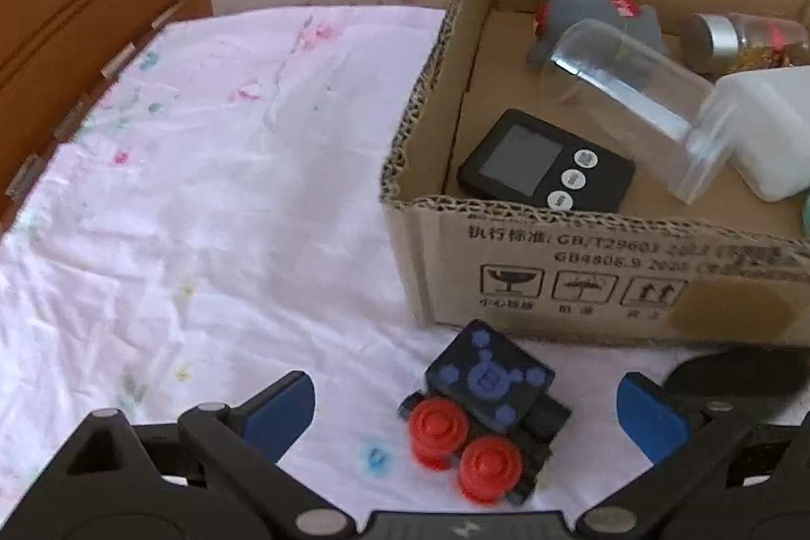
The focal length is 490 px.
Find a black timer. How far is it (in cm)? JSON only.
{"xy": [528, 161], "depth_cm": 21.3}
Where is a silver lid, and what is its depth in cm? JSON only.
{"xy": [708, 36], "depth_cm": 24.8}
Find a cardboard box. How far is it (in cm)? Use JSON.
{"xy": [726, 268], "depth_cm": 13.8}
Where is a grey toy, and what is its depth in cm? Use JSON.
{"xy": [579, 0], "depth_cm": 22.3}
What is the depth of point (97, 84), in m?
0.370
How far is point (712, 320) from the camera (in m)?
0.165
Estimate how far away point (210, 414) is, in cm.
8.7
